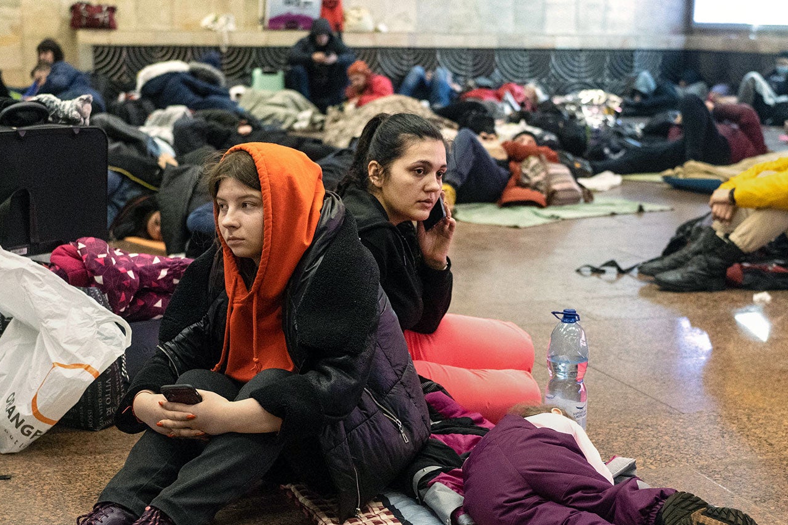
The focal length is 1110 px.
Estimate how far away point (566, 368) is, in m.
3.46
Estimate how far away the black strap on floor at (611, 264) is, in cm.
623.4
